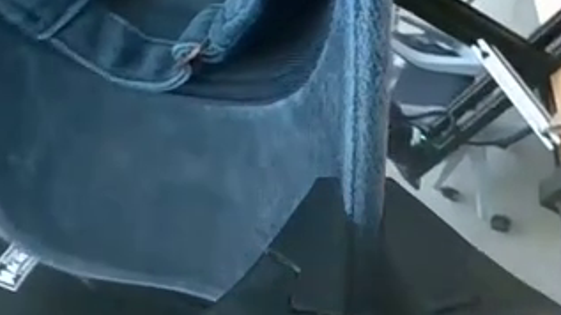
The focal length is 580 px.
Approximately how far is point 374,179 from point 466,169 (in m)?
2.384

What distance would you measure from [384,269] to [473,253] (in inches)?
0.49

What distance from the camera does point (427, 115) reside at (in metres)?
0.902

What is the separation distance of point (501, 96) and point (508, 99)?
0.010 m

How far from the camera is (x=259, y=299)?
6.3 centimetres

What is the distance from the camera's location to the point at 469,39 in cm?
69.2

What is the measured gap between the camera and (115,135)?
18.7 centimetres

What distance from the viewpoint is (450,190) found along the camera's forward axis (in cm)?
240.3

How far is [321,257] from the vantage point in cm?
7.4

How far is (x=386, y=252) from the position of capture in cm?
7.9

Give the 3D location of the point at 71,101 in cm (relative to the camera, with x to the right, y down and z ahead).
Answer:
(-6.8, -1.9, 18.9)

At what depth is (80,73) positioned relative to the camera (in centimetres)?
19.1

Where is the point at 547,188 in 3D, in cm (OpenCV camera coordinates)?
(29.4, 3.4, 62.6)

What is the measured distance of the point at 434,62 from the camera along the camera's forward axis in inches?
72.15

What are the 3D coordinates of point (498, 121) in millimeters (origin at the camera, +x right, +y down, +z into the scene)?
(300, -50, 778)
